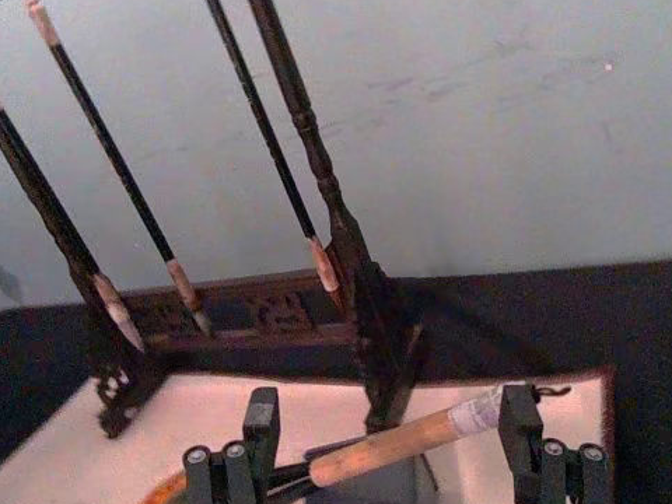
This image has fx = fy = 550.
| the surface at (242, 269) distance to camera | 63.2 cm |
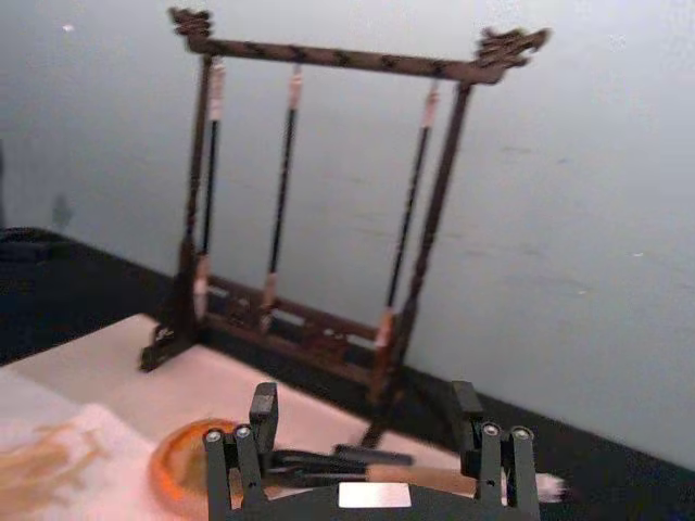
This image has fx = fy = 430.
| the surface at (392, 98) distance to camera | 50.2 cm |
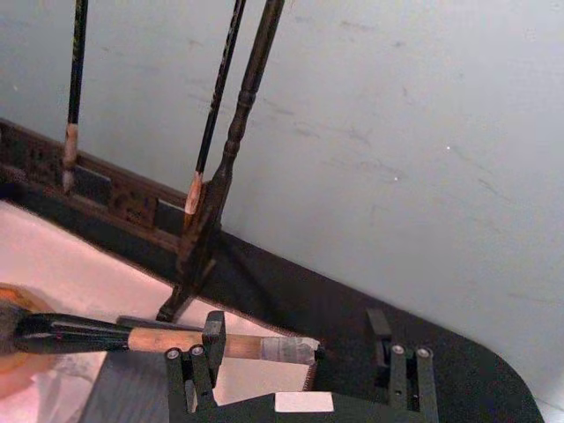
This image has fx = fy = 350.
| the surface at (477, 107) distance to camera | 35.2 cm |
